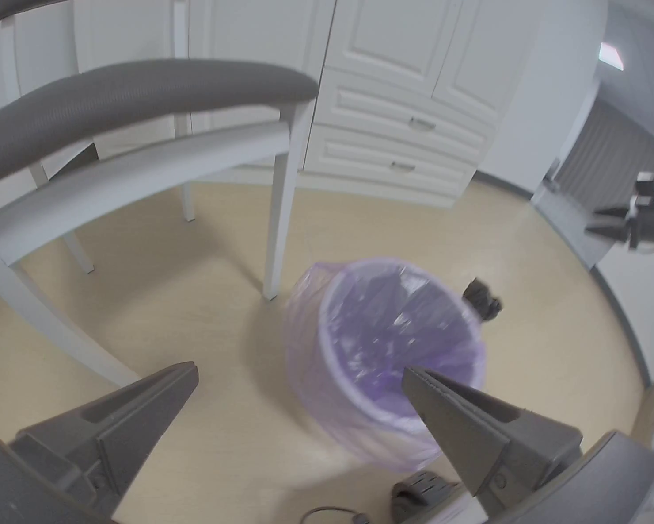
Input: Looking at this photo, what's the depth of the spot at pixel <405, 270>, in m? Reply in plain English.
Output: Along the camera's viewing axis, the spot at pixel <405, 270> is 0.344 metres out.
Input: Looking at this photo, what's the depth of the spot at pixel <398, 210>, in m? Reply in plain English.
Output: Along the camera's viewing axis, the spot at pixel <398, 210> is 0.961 metres out.
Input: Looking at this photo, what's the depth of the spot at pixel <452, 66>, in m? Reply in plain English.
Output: Along the camera's viewing axis, the spot at pixel <452, 66> is 0.590 metres out.
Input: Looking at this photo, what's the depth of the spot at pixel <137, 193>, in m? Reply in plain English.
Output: Along the camera's viewing axis, the spot at pixel <137, 193> is 0.143 metres out.
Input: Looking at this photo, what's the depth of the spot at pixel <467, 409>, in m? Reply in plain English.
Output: Along the camera's viewing axis, the spot at pixel <467, 409> is 0.055 metres out.
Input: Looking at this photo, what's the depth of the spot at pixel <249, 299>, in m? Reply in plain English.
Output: Along the camera's viewing axis, the spot at pixel <249, 299> is 0.503 metres out.
